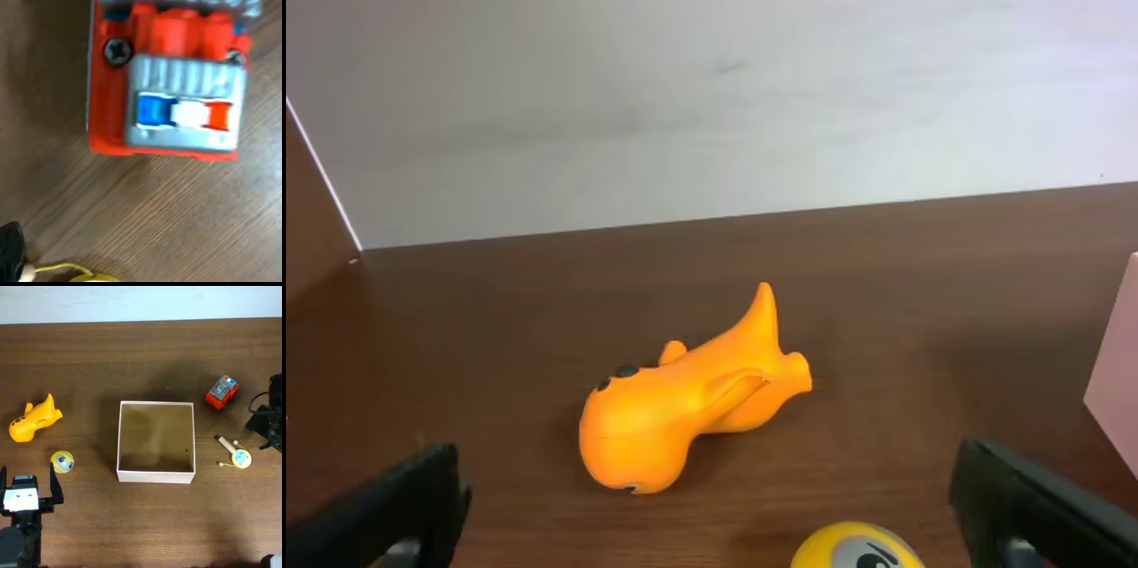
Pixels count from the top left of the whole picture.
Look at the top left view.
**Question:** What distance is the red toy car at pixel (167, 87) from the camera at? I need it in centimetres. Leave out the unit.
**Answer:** 6.7

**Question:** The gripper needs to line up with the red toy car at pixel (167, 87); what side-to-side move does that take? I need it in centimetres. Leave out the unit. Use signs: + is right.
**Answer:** +0.5

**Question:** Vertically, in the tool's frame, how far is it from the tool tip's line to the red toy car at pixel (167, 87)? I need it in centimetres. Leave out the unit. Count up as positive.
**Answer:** +5.6

